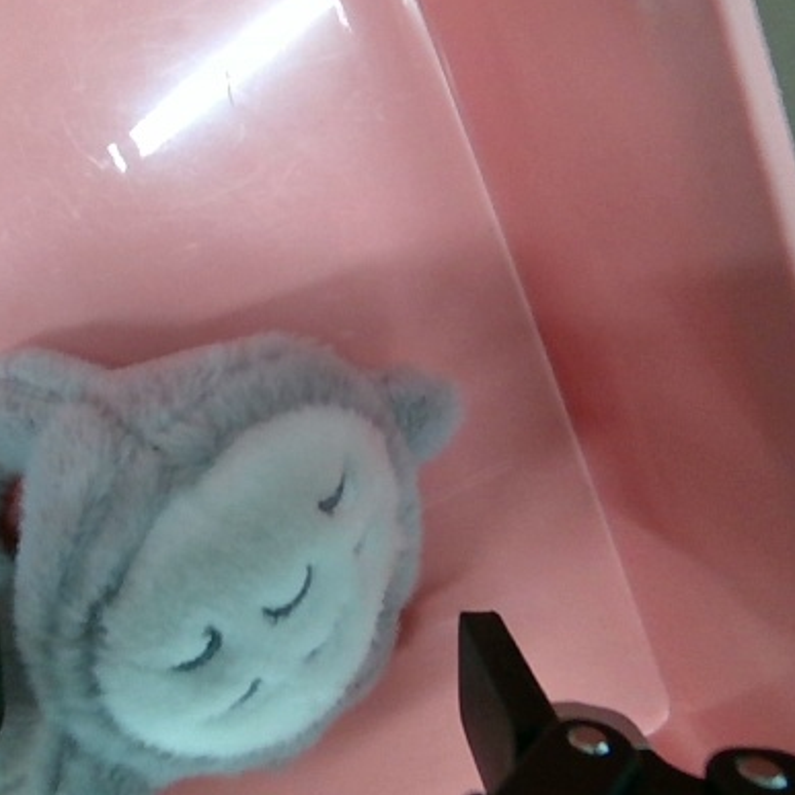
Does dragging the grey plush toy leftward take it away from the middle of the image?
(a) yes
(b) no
a

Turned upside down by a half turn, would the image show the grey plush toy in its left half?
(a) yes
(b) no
b

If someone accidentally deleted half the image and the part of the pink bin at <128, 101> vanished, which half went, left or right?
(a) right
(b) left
b

